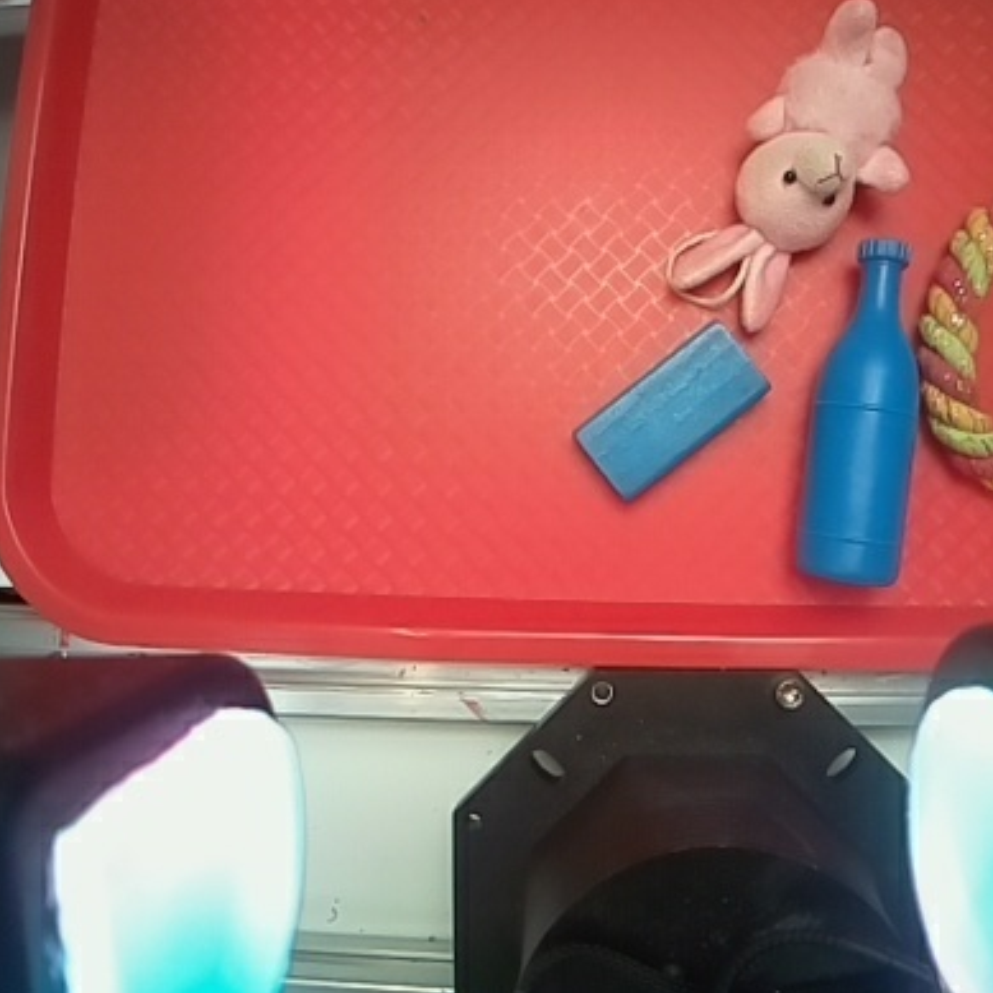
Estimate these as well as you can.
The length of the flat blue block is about 6.3 cm.
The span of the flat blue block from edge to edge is 3.0 cm.
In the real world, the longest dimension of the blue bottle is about 11.1 cm.
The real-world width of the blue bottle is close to 3.2 cm.
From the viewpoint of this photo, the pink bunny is 27.1 cm away.
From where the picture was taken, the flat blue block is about 27.9 cm away.
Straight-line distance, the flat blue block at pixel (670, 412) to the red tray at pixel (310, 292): 13.6 cm.
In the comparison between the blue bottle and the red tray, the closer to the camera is the blue bottle.
